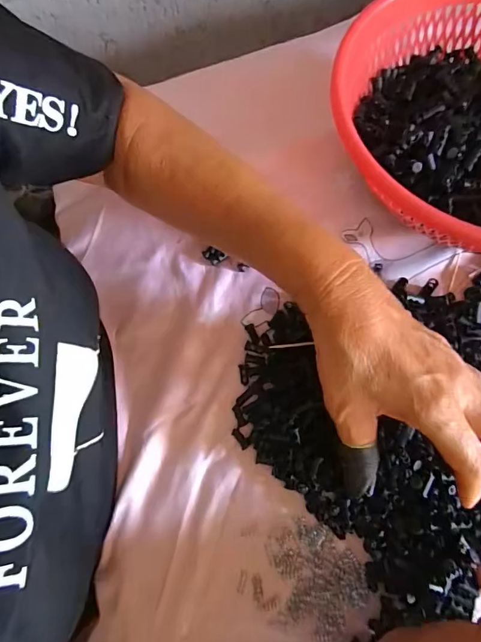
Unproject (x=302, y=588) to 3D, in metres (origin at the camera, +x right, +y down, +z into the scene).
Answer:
(0.043, 0.180, 0.280)

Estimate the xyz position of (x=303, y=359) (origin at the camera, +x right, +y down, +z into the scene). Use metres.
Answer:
(0.050, 0.029, 0.314)

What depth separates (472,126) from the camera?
0.310 meters

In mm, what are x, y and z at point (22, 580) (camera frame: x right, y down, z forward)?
(-97, 116, 194)

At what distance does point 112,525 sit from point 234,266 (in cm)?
21.9

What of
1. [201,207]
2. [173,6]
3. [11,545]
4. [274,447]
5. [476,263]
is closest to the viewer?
[11,545]

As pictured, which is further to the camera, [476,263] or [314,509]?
[476,263]

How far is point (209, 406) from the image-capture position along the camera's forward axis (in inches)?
12.84

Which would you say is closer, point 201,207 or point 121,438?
point 201,207

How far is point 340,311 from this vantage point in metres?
0.224

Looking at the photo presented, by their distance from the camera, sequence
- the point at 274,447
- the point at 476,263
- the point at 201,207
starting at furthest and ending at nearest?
1. the point at 476,263
2. the point at 274,447
3. the point at 201,207

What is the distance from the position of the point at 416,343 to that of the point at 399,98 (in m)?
0.239

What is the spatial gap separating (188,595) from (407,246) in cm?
32.0

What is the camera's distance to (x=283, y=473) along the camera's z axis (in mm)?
298

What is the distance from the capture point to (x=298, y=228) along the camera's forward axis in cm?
23.7

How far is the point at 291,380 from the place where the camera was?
1.033ft

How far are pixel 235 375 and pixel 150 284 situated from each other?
0.361 ft

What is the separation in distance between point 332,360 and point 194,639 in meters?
0.214

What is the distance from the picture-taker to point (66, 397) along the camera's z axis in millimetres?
243

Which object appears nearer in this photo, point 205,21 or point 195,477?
point 195,477

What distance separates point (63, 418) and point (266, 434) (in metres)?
0.139

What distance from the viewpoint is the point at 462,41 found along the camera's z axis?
0.357m

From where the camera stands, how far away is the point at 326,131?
0.393 meters
